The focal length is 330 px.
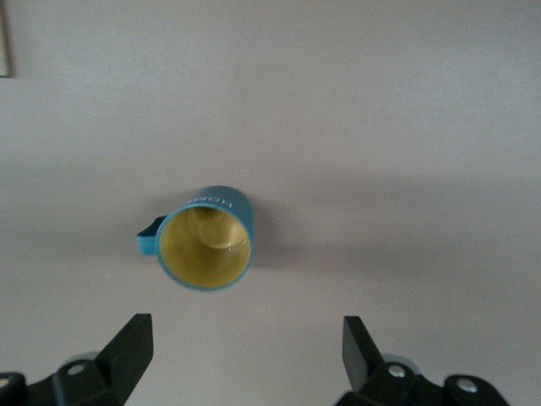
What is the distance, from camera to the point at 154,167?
1.171 feet

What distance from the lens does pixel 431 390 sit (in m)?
0.10

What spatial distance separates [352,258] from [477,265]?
150 millimetres

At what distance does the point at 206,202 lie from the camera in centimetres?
27.5

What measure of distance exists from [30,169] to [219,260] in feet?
0.76

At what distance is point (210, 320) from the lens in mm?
404

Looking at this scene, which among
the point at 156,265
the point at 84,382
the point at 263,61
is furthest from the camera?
the point at 156,265

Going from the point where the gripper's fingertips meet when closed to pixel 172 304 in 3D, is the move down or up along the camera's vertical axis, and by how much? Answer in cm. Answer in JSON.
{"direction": "down", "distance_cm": 6.3}

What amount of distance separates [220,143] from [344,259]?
194 mm

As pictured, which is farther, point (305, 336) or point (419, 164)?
point (305, 336)

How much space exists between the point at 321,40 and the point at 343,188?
0.15 metres

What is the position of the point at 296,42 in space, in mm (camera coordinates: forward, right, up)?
(327, 24, 162)

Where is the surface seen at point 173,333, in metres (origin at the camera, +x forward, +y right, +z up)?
(0.408, -0.124, -0.162)

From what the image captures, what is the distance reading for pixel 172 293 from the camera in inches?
15.55

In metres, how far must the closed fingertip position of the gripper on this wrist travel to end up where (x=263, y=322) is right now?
0.26

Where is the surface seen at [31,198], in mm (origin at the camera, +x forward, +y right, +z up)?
(365, -271, 7)

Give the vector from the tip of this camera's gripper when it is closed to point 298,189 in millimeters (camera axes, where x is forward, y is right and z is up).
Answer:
(200, 40, 76)

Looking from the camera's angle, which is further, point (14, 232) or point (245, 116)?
point (14, 232)

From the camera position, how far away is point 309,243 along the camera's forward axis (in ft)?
1.24

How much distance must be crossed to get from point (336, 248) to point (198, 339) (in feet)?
0.68

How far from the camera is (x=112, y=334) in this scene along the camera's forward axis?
408 millimetres

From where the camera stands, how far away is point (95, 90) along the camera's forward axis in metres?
0.34

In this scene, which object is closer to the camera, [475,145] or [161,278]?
[475,145]

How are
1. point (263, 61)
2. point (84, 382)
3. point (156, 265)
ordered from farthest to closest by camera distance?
point (156, 265), point (263, 61), point (84, 382)

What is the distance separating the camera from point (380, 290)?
39.4 centimetres

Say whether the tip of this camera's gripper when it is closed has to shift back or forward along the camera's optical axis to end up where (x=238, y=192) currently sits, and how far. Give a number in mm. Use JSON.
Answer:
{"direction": "forward", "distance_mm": 197}

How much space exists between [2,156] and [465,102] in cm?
50.1
